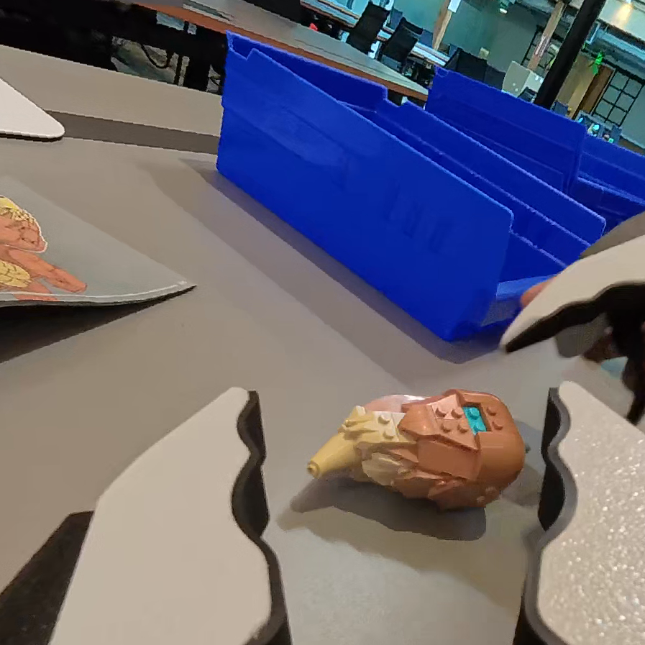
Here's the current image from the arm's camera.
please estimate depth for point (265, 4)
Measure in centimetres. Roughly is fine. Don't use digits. Three hundred seventeen centimetres.
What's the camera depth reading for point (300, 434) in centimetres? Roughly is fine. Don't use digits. Twenty-seven centimetres.
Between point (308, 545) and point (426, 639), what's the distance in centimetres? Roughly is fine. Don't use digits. Six centimetres.
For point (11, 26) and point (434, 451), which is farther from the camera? Point (11, 26).
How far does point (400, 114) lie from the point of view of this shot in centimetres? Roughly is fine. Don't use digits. Sixty-four centimetres.
